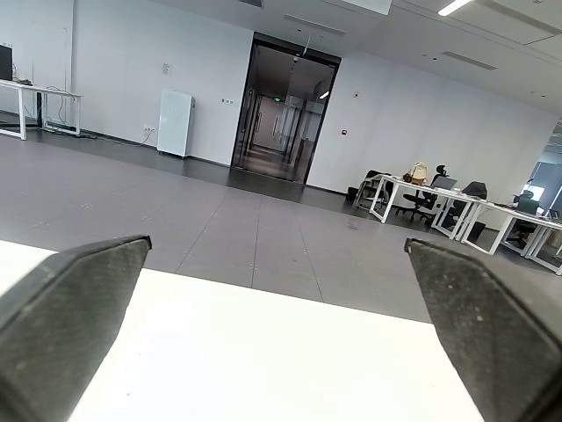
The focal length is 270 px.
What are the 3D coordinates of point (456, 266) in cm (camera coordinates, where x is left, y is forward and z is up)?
(-4.7, 7.1, -1.1)

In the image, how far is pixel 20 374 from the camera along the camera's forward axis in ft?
0.148

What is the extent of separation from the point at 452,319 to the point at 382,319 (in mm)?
368

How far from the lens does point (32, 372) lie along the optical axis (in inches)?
1.87

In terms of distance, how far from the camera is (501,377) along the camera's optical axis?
0.055m

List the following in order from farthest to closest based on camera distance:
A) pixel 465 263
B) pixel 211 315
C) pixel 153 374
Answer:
1. pixel 211 315
2. pixel 153 374
3. pixel 465 263

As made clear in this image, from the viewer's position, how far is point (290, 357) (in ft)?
0.981

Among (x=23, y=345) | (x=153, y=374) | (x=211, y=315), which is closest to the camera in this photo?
(x=23, y=345)

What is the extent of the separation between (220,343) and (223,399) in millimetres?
62

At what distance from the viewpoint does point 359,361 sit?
319mm

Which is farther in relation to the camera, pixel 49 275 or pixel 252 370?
pixel 252 370

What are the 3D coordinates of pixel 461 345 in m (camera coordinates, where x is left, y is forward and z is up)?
(-0.047, 0.068, -0.031)

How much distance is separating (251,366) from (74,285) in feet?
0.834

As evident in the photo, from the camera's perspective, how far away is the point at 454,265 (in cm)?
7.1

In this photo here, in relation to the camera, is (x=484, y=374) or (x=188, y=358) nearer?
(x=484, y=374)

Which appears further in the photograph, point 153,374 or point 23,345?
point 153,374

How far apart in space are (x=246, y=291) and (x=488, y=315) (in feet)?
1.141

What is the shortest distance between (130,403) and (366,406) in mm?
219

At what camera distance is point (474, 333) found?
6.4 cm

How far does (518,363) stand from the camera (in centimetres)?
5.1

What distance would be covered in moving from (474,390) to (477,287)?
0.082 feet

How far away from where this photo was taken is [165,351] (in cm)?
26.6

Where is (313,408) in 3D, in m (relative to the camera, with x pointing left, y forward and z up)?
(-0.033, 0.253, -0.172)
